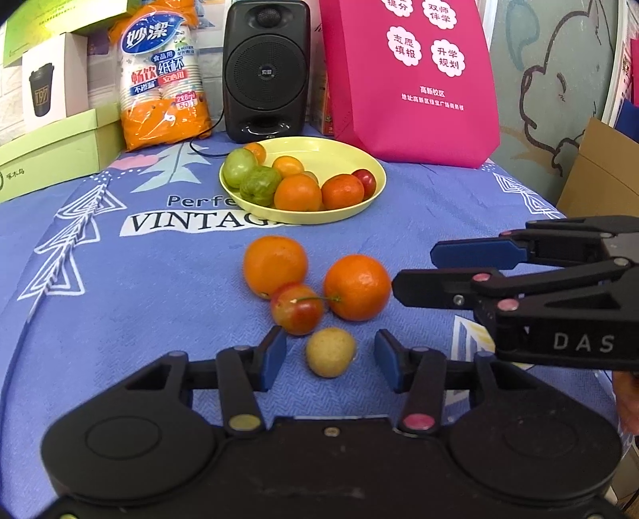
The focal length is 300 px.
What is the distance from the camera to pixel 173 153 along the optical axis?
36.7cm

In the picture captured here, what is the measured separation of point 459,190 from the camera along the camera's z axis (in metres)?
0.370

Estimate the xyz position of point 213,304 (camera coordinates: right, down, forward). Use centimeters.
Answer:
(-7.7, 2.7, 18.3)

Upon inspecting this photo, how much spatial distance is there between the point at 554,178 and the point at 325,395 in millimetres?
1233

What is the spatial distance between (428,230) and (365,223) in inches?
2.52

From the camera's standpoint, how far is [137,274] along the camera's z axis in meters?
0.190

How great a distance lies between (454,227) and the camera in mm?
292

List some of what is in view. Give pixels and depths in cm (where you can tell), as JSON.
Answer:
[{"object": "pink bag", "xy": [411, 80], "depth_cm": 37.4}, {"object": "black speaker", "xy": [266, 72], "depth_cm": 35.2}, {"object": "green box", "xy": [52, 148]}, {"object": "red-yellow fruit", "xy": [298, 310], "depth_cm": 16.1}, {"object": "small yellow-brown fruit", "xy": [330, 351], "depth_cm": 14.0}, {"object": "cardboard box", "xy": [599, 168]}]

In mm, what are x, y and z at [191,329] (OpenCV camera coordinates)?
(-85, 40, 164)

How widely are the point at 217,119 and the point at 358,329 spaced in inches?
18.91

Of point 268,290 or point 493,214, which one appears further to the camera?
point 493,214

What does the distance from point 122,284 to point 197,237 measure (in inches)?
3.12

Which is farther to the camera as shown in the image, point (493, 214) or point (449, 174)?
point (449, 174)

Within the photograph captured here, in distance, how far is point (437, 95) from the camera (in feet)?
1.293

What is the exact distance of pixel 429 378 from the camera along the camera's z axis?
82 mm

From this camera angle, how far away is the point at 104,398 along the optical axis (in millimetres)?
54

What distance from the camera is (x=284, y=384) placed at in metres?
0.144

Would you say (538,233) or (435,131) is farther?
(435,131)
